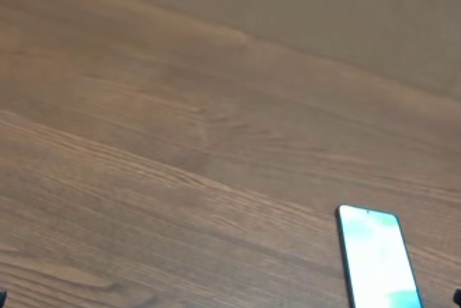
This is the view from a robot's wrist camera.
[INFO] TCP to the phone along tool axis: 270 mm
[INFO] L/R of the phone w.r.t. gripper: right
